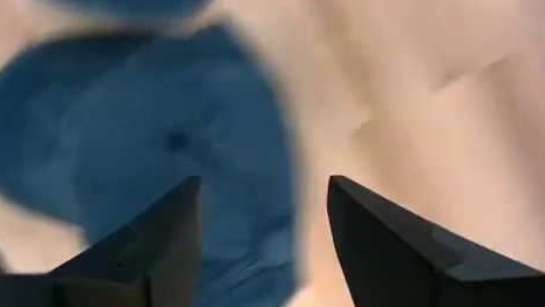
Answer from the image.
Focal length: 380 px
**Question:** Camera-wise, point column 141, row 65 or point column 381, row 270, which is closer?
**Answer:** Point column 381, row 270

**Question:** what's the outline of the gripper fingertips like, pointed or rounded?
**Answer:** pointed, tapering to a tip

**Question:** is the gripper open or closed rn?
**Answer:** open

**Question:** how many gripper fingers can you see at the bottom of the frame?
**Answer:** Two gripper fingers are visible.

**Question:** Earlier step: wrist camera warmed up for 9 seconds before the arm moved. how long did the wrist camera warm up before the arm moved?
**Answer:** 9 seconds

